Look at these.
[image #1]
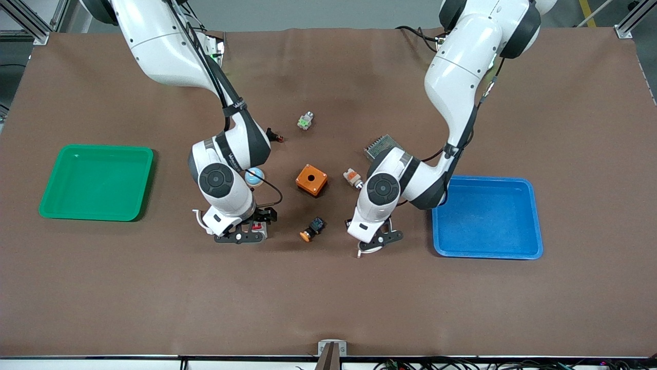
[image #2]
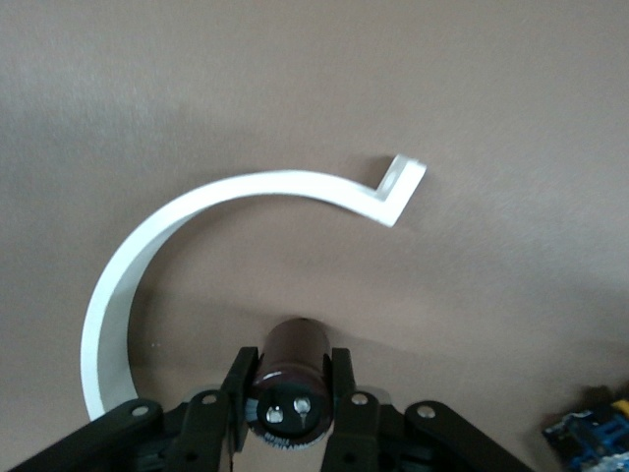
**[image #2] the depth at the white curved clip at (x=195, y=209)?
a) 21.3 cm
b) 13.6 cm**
b

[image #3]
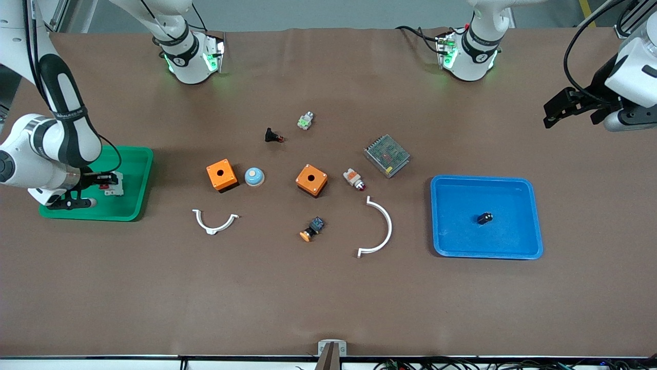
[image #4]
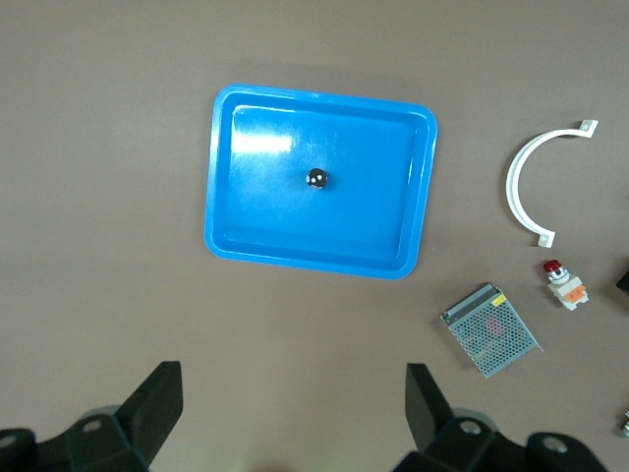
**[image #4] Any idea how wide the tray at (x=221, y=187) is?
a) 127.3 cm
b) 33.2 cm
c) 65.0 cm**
b

